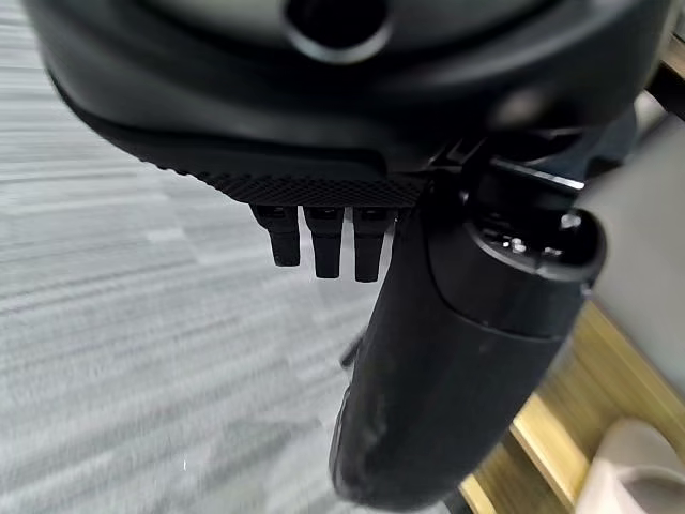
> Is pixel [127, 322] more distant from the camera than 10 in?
yes
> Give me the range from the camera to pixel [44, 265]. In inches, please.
22.4 in
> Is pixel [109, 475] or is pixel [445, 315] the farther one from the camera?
pixel [109, 475]
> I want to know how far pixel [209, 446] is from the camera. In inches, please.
20.2 in
